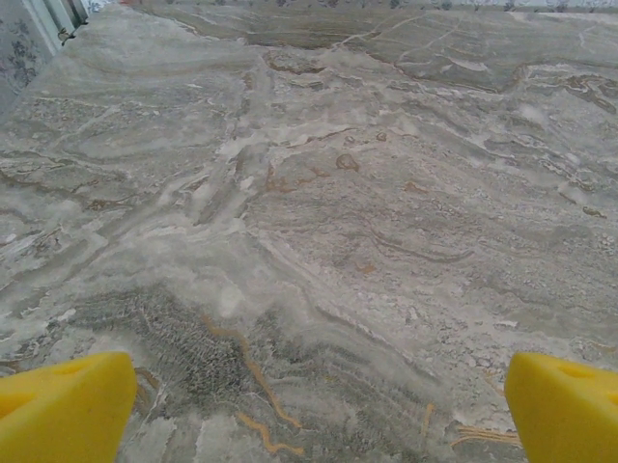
camera to pixel (462, 111) distance pls
[a] 18.9in
[b] 10.4in
-> b
Relative to pixel (370, 283), how far back does pixel (158, 44) sit?
[a] 9.1in
[b] 5.6in
[c] 3.5in
[d] 14.6in
-> b
I want to know how far pixel (377, 160) is from pixel (228, 159).
[a] 5.4in
[b] 3.6in
[c] 2.4in
-> b
Depth estimate for pixel (83, 439), please.
[a] 1.7in
[b] 5.3in
[c] 3.0in
-> c
